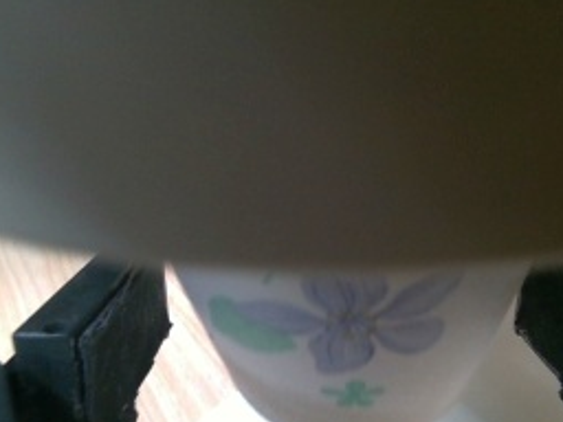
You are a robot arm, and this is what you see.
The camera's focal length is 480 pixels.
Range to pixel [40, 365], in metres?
0.065 metres.
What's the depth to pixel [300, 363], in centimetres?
6.2 centimetres.
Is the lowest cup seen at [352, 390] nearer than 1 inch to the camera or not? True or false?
False.
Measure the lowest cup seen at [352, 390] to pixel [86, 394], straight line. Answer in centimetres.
3.7 centimetres.
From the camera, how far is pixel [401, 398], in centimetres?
6.7 centimetres.
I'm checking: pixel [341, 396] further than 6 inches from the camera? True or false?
False.
